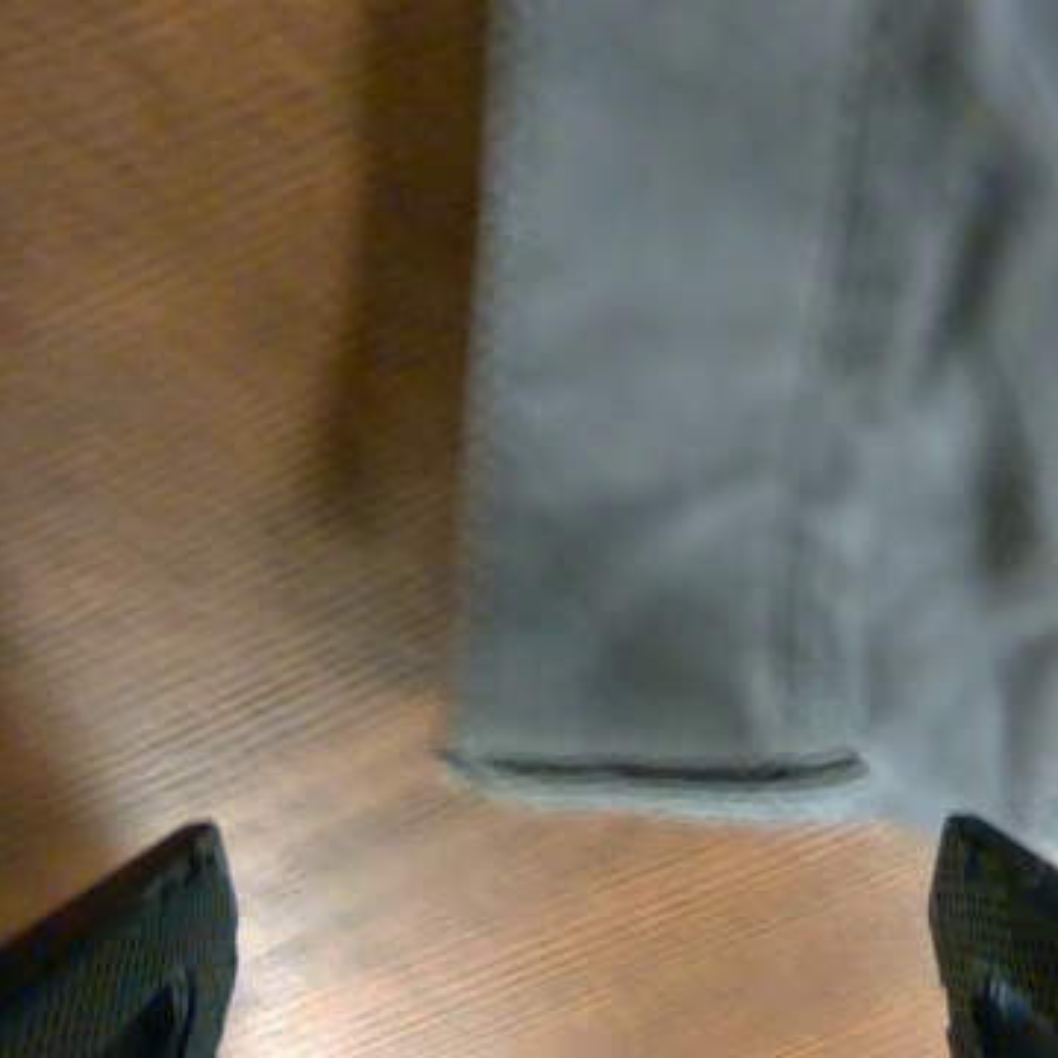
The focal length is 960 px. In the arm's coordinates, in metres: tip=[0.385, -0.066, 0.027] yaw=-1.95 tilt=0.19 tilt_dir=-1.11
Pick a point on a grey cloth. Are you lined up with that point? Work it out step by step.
Grey cloth: pixel (1003, 445)
Where the gripper would land: (552, 705)
Offset right in the picture ≈ 0.059 m
Offset up in the picture ≈ 0.034 m
Picture right, in the arm's axes = (cos(yaw), sin(yaw)) = (cos(-1.95), sin(-1.95)) = (-0.370, -0.929)
Picture up, in the arm's axes = (-sin(yaw), cos(yaw)) = (0.929, -0.370)
Move = offset right × picture right + offset up × picture up = 0.059 × (-0.370, -0.929) + 0.034 × (0.929, -0.370) = (0.010, -0.067) m
Target = tip + move = (0.385, -0.066) + (0.010, -0.067) = (0.395, -0.133) m
Distance to move = √(0.010² + (-0.067)²) = 0.068 m
Lined up (within 0.02 m)? 0.068 ≥ 0.02, so no
